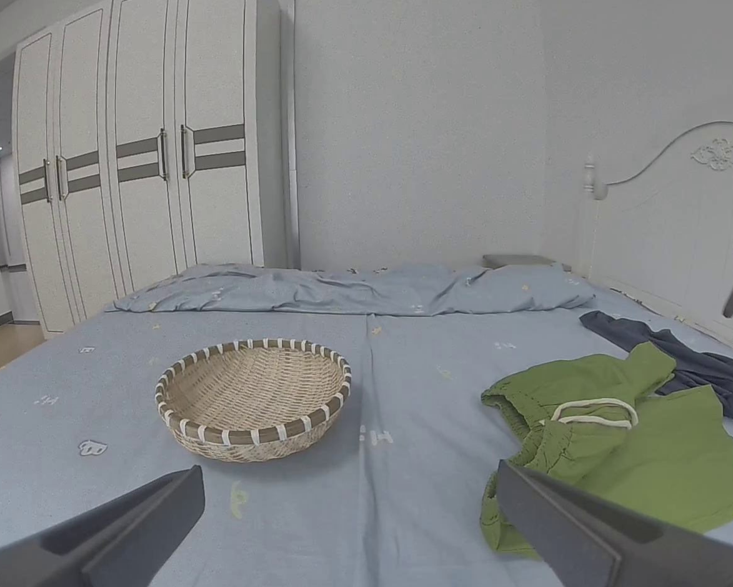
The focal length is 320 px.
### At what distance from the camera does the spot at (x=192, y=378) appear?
46.6 cm

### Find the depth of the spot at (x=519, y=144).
180.7 cm

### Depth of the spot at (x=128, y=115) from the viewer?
119.8 cm

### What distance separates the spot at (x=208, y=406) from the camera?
45.3 cm

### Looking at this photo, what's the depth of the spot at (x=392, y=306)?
91.8 cm

